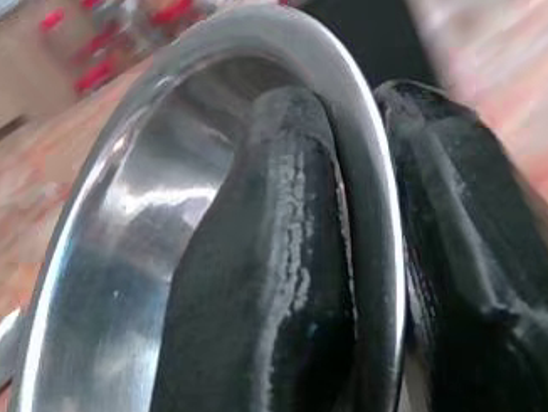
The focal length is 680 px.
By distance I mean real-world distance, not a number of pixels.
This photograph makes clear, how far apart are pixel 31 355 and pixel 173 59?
0.077 metres

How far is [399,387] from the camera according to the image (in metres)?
0.066

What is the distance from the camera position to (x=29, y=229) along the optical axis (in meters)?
0.620

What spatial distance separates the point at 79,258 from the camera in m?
0.171

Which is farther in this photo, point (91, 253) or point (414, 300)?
point (91, 253)

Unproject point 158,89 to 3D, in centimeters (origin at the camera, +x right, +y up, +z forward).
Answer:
(-2.7, 2.7, 15.7)

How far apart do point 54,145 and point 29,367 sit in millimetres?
706

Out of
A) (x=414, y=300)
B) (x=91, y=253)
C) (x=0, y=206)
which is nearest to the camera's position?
(x=414, y=300)

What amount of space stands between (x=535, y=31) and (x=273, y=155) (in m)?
0.290

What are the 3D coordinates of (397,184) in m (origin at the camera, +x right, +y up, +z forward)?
(0.013, 0.002, 0.073)

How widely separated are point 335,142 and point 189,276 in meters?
0.027

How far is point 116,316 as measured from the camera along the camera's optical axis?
17.2 centimetres

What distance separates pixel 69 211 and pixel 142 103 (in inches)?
1.34

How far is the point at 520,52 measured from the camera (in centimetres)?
31.2

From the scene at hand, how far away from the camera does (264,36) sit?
0.394ft

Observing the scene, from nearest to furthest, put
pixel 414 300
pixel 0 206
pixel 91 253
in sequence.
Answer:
pixel 414 300
pixel 91 253
pixel 0 206

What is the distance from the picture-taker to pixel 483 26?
1.192 feet

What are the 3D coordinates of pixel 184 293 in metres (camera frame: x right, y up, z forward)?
(-0.009, -0.008, 0.066)

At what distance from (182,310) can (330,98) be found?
0.038 m

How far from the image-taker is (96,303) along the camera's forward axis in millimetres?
171

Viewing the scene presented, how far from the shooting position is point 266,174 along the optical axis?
70mm

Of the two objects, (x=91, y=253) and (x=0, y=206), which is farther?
(x=0, y=206)
